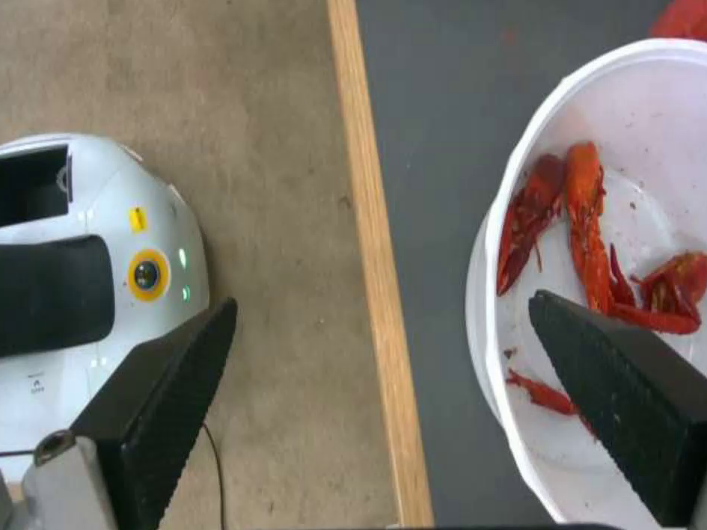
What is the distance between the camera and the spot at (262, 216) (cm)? Estimated at 103.7 cm.
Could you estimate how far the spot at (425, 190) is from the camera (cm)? Looks like 29.2 cm.
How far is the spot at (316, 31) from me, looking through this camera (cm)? That's 106.9 cm.
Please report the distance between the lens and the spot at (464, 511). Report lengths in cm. Close to 27.8 cm.
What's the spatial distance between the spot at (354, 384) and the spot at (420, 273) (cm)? The distance is about 77.5 cm.
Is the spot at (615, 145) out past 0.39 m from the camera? No
